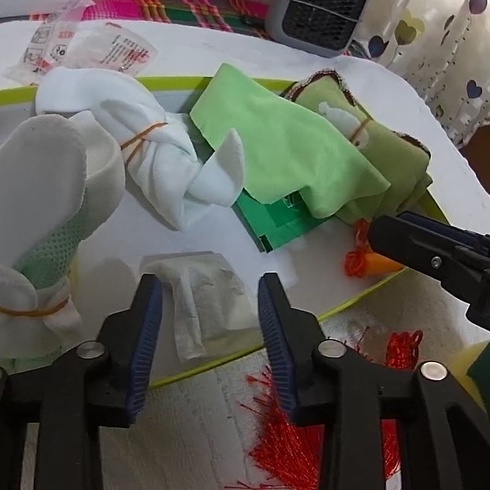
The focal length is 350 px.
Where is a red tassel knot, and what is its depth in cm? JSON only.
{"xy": [289, 451], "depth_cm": 11.9}
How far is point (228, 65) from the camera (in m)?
0.186
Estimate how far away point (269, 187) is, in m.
0.181
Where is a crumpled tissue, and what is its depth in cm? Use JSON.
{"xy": [208, 295], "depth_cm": 12.5}
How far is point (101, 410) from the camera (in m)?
0.064
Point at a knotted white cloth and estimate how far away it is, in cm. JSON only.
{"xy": [152, 144], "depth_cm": 15.2}
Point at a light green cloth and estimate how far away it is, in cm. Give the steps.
Location: (282, 144)
Edge pixels: (259, 202), (310, 111)
Size in pixels = √((310 - 259)² + (202 - 111)²) = 104 px
Real size ≈ 5.8 cm
Depth = focal length · real size / size in pixels = 350 · 5.8 / 104 = 19.5 cm
